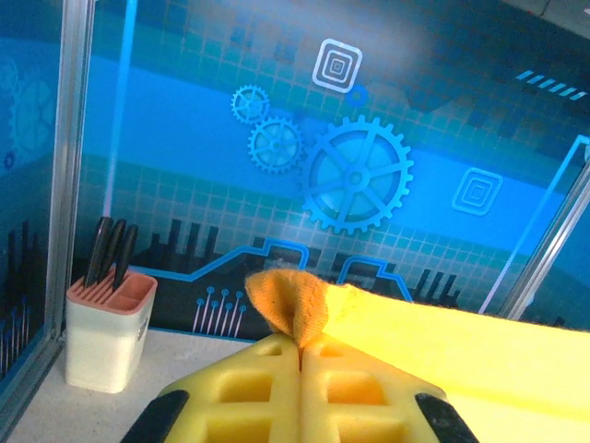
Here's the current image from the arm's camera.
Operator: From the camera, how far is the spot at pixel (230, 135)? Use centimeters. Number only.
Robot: 76.7
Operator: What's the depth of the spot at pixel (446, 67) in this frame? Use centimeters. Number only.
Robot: 78.2
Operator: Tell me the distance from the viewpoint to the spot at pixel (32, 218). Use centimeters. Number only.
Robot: 63.9
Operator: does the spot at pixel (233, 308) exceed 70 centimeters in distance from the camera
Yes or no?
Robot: Yes.
